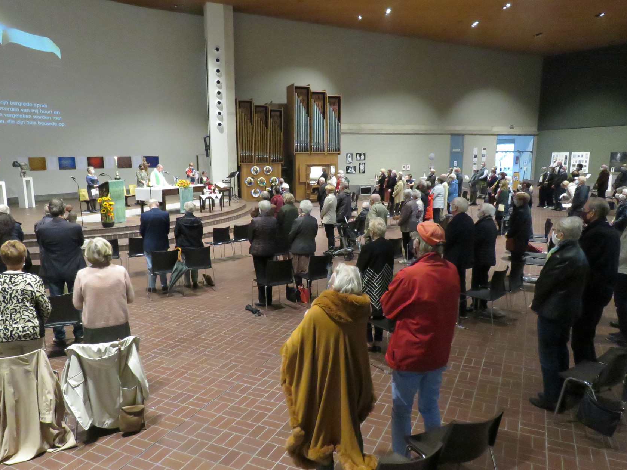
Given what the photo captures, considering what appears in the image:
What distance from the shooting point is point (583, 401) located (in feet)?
10.9

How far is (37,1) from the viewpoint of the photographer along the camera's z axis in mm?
12993

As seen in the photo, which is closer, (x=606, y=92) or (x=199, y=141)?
(x=199, y=141)

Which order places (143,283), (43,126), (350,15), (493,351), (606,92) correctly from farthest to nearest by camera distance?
(606,92) > (350,15) > (43,126) > (143,283) > (493,351)

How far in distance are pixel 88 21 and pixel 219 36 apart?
164 inches

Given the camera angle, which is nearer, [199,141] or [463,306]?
[463,306]

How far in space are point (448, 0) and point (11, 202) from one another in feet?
51.1

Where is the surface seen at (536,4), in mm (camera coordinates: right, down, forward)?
(7495, -7758, 15457)

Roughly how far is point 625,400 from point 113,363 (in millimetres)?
3946

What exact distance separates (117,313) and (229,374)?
1226mm

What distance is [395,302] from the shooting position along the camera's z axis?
8.87 ft

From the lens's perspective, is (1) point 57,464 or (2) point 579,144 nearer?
(1) point 57,464

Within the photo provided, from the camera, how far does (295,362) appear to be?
2.40 m

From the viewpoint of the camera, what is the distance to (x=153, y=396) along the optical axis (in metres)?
3.79

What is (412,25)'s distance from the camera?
18262 mm

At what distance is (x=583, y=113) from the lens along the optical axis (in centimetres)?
2217

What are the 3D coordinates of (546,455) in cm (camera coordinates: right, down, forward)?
(156, 149, 309)

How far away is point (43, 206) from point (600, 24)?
21067 millimetres

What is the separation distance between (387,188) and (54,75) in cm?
1127

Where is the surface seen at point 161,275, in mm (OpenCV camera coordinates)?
(-2278, 603, 6630)

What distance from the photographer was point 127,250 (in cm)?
938

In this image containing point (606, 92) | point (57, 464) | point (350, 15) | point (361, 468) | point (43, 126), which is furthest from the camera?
point (606, 92)

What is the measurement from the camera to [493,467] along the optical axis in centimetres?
293
